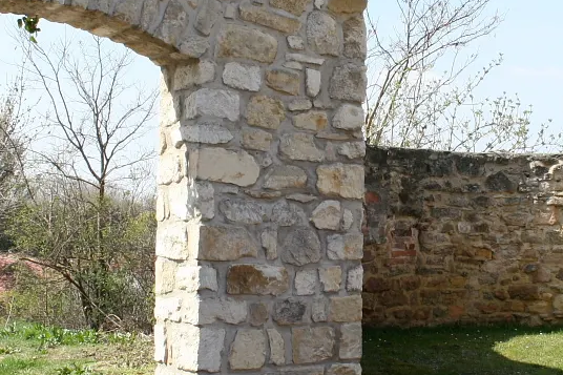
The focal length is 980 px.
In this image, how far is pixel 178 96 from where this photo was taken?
6.09 metres

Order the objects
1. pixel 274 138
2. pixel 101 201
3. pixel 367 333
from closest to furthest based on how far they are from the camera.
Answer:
pixel 274 138 → pixel 367 333 → pixel 101 201

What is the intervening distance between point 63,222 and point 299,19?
10270 mm

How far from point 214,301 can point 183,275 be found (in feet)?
0.92

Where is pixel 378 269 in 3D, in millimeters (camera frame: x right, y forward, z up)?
(941, 9498, -788)

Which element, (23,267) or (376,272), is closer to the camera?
(376,272)

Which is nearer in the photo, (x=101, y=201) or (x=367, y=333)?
(x=367, y=333)

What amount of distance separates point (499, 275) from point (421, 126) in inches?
280

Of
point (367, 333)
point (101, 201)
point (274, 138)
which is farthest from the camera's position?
point (101, 201)

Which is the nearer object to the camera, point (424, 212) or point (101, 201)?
point (424, 212)

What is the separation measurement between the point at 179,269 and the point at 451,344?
349 cm

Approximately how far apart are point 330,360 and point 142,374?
119 inches

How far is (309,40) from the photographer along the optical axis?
6176 mm

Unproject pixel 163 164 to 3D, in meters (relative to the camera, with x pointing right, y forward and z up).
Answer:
(-0.75, 6.33, 0.15)

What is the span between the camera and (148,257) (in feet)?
50.6

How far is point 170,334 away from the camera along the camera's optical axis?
6176 millimetres

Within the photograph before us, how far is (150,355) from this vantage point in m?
9.57

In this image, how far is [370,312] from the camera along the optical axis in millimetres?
9444

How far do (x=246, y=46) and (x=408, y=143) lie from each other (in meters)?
10.9

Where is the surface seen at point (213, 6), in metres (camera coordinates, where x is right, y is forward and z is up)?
(-0.41, 5.90, 1.09)

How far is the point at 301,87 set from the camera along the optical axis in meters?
6.15

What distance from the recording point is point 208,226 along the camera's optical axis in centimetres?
587

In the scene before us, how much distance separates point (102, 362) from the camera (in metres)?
9.50
